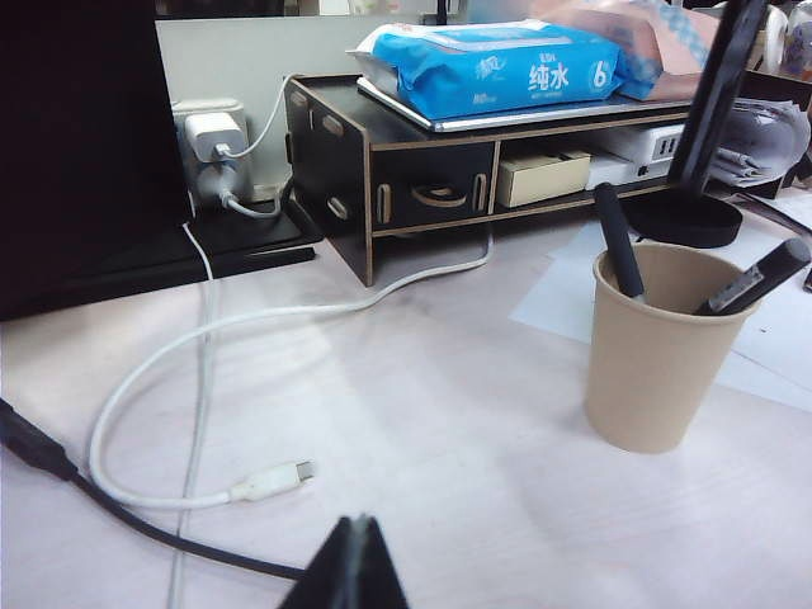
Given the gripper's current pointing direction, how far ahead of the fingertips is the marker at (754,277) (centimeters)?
~15.5 cm

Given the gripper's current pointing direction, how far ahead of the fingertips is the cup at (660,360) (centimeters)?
~15.9 cm

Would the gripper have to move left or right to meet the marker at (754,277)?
right

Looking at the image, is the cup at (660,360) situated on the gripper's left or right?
right

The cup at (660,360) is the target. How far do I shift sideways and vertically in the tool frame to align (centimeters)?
right 12.1 cm, then down 7.3 cm

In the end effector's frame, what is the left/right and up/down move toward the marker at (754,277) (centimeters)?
right 14.9 cm, then down 2.8 cm

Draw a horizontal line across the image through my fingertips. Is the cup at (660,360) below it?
no

